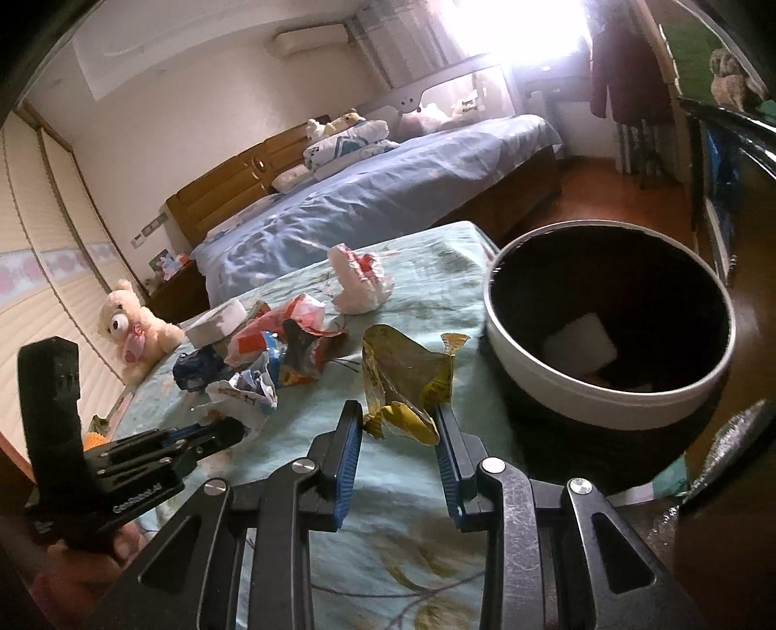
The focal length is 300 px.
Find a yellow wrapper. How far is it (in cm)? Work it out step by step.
Location: (408, 383)
Edges: (363, 380), (451, 390)
Size in pixels = √((451 − 363)² + (390 − 380)²) = 89 px
Physical size ≈ 3.8 cm
Depth = focal length × physical size / size in pixels = 300 × 3.8 / 89 = 12.8 cm
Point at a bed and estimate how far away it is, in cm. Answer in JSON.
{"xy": [389, 194], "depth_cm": 75.4}
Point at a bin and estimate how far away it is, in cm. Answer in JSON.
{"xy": [605, 401], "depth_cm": 11.5}
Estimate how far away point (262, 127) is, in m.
2.139
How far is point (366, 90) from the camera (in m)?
2.582
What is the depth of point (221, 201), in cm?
208.2
